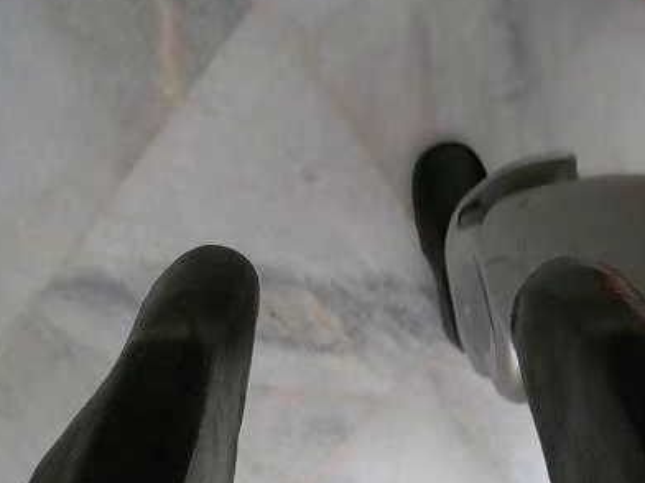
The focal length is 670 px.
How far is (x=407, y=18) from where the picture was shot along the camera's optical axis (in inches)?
22.82

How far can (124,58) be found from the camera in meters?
0.597

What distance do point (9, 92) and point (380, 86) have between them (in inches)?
13.12

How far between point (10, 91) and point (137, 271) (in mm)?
197

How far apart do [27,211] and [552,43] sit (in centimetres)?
49.5

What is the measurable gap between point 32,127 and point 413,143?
0.344 meters

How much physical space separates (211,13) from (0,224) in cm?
27.5

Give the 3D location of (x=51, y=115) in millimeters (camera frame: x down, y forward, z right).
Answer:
(-113, 608, -243)

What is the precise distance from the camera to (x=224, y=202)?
24.04 inches

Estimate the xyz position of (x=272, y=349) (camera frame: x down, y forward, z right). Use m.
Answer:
(0.102, 0.628, -0.047)

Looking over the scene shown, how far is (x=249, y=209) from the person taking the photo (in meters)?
0.611

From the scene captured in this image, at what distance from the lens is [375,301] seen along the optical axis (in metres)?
0.616

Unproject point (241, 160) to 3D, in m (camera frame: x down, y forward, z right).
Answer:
(-0.073, 0.605, -0.073)

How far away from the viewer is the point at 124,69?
0.598 metres

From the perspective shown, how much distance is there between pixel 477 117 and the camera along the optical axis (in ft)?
1.932

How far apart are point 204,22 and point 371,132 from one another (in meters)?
0.174

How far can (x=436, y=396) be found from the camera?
0.626m

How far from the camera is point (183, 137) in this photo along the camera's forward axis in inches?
23.79
